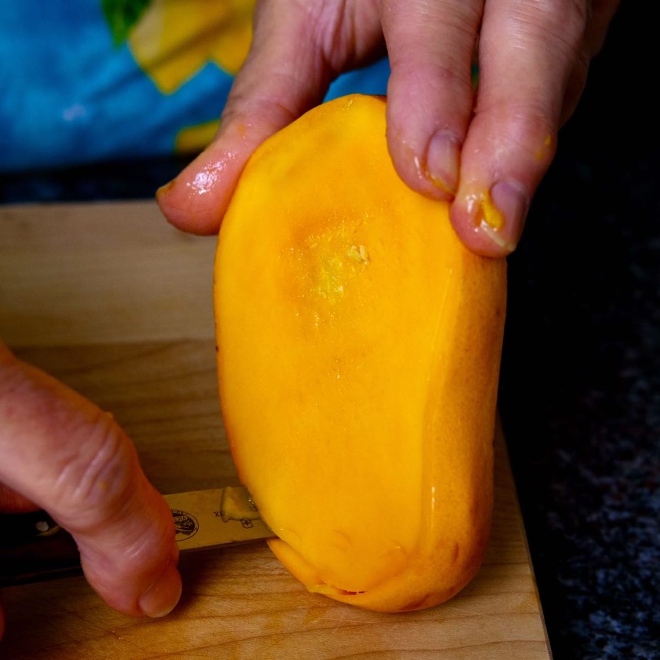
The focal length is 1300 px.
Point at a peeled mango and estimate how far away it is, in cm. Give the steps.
Location: (357, 364)
Edges: (317, 107), (401, 610)
Apparent size = sqrt((401 - 317)^2 + (610 - 107)^2) = 510 px
Physical size: about 10.2 cm
Depth = focal length * physical size / apparent size = 1300 * 10.2 / 510 = 26.0 cm
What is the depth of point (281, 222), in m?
0.272
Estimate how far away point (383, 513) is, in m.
0.254
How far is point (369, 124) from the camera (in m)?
0.265
